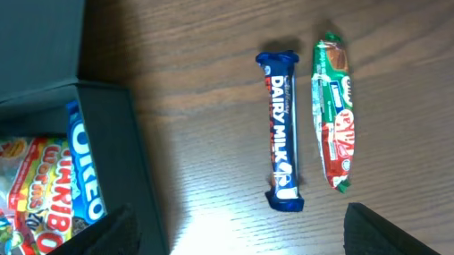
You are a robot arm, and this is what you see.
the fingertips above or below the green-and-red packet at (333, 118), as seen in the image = below
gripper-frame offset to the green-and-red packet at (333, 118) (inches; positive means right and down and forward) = (3.2, 1.2, 6.1)
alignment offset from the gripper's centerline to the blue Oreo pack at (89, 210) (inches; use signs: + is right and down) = (-4.8, 3.8)
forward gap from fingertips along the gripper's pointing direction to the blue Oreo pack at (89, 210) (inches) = 4.5
